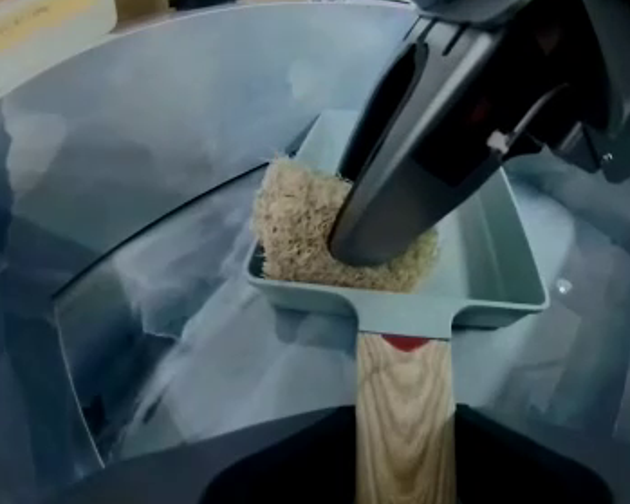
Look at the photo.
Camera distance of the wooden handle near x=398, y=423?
Approx. 83 millimetres.
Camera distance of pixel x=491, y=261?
Approx. 169 millimetres.
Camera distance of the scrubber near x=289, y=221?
Approx. 123 millimetres.
